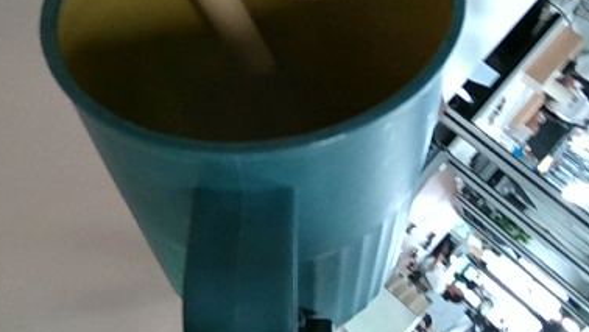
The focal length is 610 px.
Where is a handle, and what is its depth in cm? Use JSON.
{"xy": [240, 276], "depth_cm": 9.7}
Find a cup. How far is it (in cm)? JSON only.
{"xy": [267, 187], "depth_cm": 10.2}
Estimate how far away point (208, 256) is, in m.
0.098
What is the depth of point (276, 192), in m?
0.102
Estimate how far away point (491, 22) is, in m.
1.456
